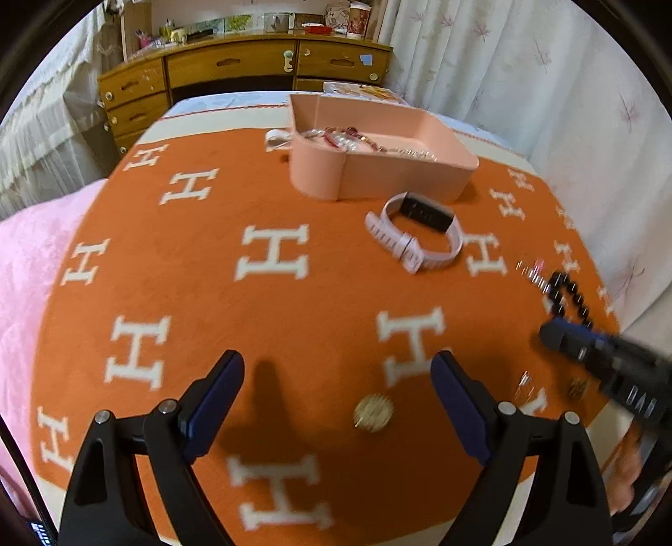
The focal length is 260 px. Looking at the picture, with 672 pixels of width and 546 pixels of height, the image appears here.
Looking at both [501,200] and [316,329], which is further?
[501,200]

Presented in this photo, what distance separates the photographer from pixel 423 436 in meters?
0.12

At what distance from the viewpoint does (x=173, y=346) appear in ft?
0.42

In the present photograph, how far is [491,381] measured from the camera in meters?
0.14

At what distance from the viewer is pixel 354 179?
18.7 centimetres

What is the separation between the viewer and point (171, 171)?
0.665 feet

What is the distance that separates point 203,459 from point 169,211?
0.18 meters

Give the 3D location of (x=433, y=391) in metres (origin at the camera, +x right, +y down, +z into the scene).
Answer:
(0.058, 0.063, 0.136)

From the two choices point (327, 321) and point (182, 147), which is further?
point (182, 147)

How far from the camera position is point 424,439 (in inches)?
4.75

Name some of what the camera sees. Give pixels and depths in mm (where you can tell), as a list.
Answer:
- pink box (378, 179): 189 mm
- orange H-patterned blanket (294, 294): 156 mm
- pale pink watch (414, 231)
- wooden dresser (235, 67)
- pink cover (34, 273)
- black bead bracelet (569, 296)

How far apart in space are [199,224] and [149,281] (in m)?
0.06

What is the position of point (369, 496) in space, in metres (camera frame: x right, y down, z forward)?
(0.019, 0.112, 0.102)

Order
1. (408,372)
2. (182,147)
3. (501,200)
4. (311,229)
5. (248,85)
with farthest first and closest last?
(248,85), (501,200), (182,147), (311,229), (408,372)

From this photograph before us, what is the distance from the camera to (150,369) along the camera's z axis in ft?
0.38

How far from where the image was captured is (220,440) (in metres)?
0.11

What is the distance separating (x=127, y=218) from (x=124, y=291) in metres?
0.08

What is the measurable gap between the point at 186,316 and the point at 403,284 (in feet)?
0.47
